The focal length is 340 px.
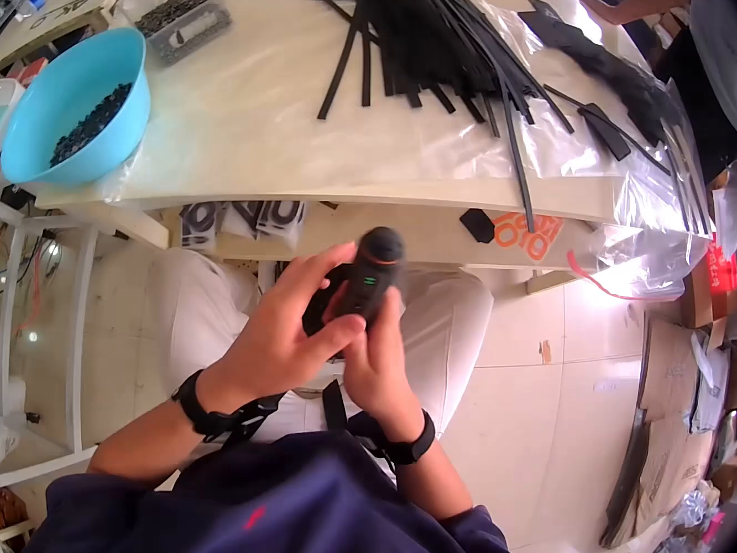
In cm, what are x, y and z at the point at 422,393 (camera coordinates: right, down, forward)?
(9.0, 17.9, 50.1)

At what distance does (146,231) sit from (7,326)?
0.956 meters

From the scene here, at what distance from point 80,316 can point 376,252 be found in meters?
1.036

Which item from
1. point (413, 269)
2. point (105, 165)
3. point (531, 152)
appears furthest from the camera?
point (413, 269)

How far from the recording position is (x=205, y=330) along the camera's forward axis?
19.72 inches

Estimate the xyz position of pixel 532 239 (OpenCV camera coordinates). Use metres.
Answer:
(0.389, -0.080, 0.723)

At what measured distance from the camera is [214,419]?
0.269 m

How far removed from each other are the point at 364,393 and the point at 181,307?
1.201ft

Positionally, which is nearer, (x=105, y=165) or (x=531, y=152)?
(x=105, y=165)

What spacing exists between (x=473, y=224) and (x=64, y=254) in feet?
4.766

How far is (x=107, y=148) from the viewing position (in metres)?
0.255

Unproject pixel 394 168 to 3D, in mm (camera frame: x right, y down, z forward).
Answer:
(30, -110, 342)

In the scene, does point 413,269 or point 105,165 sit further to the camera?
point 413,269

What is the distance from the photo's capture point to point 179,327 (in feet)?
1.594

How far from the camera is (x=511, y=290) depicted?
1.141 m

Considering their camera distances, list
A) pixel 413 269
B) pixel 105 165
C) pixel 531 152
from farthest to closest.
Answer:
pixel 413 269, pixel 531 152, pixel 105 165

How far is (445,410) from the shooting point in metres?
0.523

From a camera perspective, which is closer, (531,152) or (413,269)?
(531,152)

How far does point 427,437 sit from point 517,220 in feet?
1.905

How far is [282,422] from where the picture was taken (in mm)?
465

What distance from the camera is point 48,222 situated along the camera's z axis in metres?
0.769

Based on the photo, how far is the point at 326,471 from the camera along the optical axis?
0.309 meters

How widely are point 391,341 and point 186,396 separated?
191 mm
